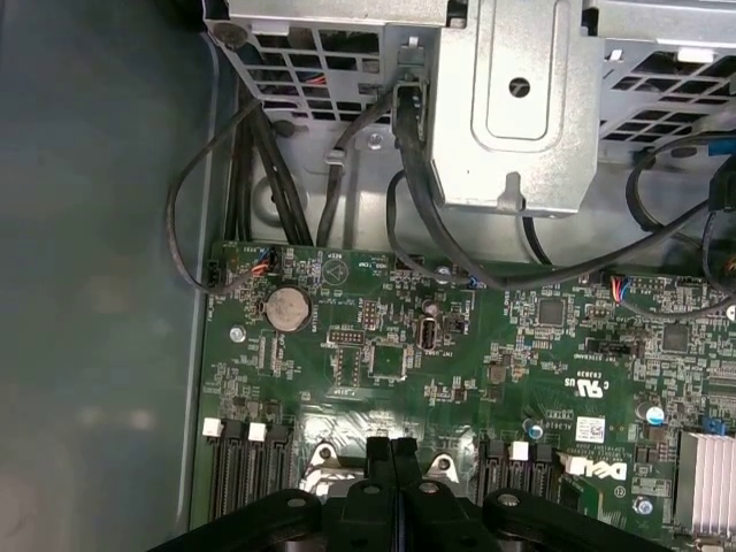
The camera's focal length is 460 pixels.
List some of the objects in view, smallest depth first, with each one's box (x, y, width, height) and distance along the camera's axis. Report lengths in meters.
1. perforated metal drive cage: [205, 0, 531, 216], 0.132 m
2. black cable: [394, 98, 313, 192], 0.148 m
3. silver metal bracket: [392, 80, 36, 61], 0.151 m
4. black cable: [316, 91, 77, 156], 0.198 m
5. black cable: [626, 131, 110, 119], 0.199 m
6. silver heat sink: [675, 434, 61, 103], 0.199 m
7. blue and silver capacitor: [636, 401, 30, 26], 0.201 m
8. blue and silver capacitor: [522, 419, 22, 21], 0.205 m
9. black memory slot: [476, 439, 32, 66], 0.207 m
10. black cable: [386, 170, 84, 115], 0.209 m
11. green circuit board: [192, 243, 544, 307], 0.216 m
12. black cable: [522, 217, 30, 49], 0.217 m
13. silver metal bracket: [324, 150, 22, 17], 0.228 m
14. black cable: [253, 108, 60, 138], 0.228 m
15. black cable: [223, 84, 24, 156], 0.231 m
16. black cable: [236, 125, 18, 116], 0.232 m

